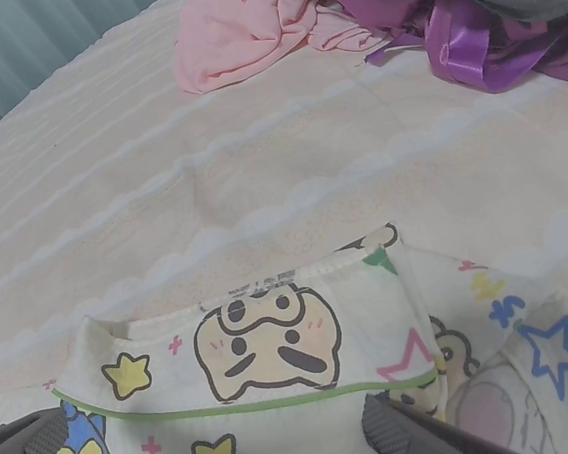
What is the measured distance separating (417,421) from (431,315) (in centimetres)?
4.4

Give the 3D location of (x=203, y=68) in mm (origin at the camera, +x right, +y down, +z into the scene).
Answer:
(-66, -144, 262)

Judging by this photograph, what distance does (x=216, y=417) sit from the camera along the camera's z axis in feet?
0.304

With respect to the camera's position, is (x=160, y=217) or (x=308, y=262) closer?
(x=308, y=262)

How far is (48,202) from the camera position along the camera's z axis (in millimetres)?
250

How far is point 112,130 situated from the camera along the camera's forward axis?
0.291 m

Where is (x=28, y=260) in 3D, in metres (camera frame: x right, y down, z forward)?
(-0.209, 0.025, 0.203)

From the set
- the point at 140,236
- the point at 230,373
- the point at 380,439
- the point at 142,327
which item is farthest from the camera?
the point at 140,236

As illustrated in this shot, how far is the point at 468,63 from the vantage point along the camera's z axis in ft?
0.539

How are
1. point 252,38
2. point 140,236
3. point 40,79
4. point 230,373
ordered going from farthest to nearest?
point 40,79 > point 252,38 > point 140,236 > point 230,373

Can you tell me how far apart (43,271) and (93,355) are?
123 mm

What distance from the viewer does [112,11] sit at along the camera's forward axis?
99.3cm

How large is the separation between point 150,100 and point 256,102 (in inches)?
5.72

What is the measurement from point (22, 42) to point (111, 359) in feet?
4.828

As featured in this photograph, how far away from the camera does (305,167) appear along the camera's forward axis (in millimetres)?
169

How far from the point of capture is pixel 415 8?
0.625ft

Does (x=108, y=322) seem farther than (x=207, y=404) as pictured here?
Yes

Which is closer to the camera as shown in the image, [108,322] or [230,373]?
[230,373]

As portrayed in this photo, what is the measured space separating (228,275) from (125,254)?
0.075 metres

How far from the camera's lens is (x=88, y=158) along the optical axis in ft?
0.890

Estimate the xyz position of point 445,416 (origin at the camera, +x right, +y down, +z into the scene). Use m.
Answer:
(0.054, 0.058, 0.088)

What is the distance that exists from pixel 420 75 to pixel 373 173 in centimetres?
9.2

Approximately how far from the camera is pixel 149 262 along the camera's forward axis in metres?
0.160
